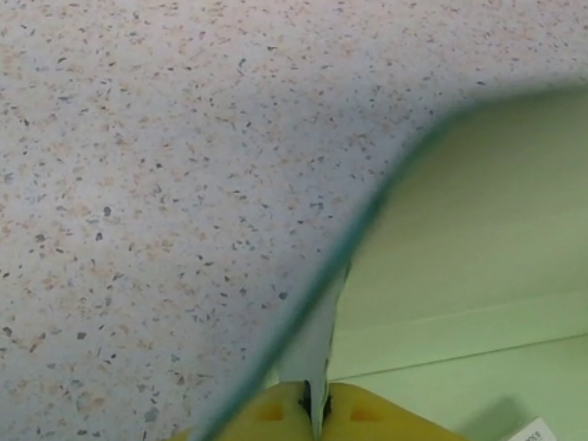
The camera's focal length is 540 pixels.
Quick one: depth of the spot at pixel (401, 24)? Report lengths in centimeters. Tell me briefly.
=> The depth is 29.7 centimeters.
Which of the spot at pixel (187, 107) and the spot at pixel (567, 272) is at the front, depth-wise? Tell me briefly.
=> The closer one is the spot at pixel (567, 272).
distance from the spot at pixel (361, 366) to the spot at pixel (199, 121)? Report lengths in centimeters. Tell me briefly.
=> Estimated: 13.3 centimeters.
Need the farther of the spot at pixel (199, 121) and the spot at pixel (517, 426) from the camera. Tell me briefly.
=> The spot at pixel (199, 121) is deeper.
dist the spot at pixel (567, 272) to the spot at pixel (517, 426)? Report lengths in centimeters. Tell me briefly.
=> Best guess: 7.8 centimeters.
